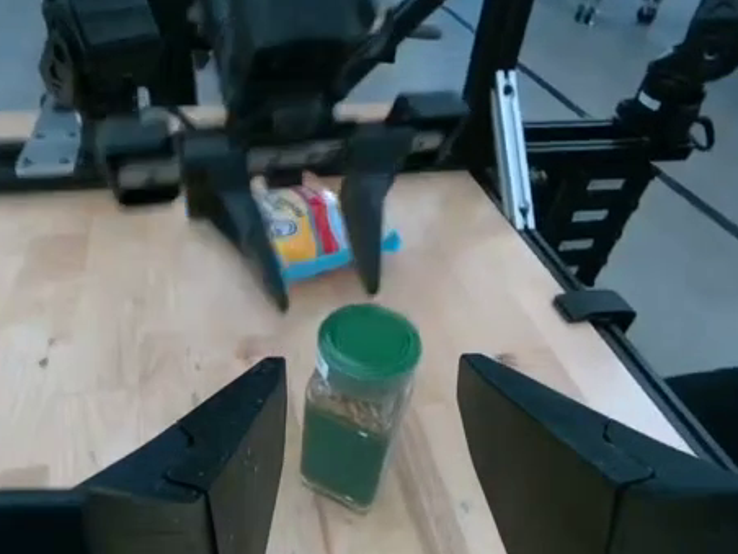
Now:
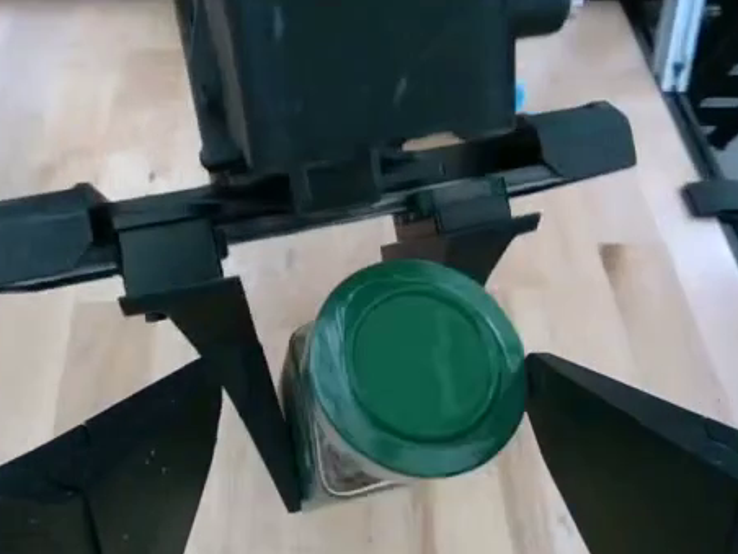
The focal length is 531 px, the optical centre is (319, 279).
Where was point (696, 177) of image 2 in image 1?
[562, 291]
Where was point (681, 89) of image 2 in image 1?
[531, 226]
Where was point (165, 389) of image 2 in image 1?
on the gripper
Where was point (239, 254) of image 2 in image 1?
[139, 406]
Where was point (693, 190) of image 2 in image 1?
[562, 300]
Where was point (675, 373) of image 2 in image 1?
hidden
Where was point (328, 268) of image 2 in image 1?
hidden
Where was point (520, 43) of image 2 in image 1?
[391, 205]
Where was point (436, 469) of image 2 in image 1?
moved
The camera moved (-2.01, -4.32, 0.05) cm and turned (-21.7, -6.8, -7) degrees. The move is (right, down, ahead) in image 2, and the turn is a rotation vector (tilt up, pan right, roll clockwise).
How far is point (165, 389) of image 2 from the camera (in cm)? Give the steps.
Same point in image 1: it moves with the camera, so can't triangulate
Depth ≈ 8.8 cm
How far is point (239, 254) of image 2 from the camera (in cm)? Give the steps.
Same point in image 1: (139, 406)
Lens distortion: small
With the camera's turn undone = (139, 406) rotated by (21.7, 6.8, 7) degrees = (207, 183)
Shift in y = 183 - 254 = -71 px
Pixels from centre = 183 - 279 = -96 px
Depth = (focal length * move down - pixels from centre * move ahead) / shift = (531 * (-4.32) - (-96) * 0.05) / (-71) = (-2293.92 - (-4.8)) / (-71) = -2289.12 / (-71) = 32.2 cm
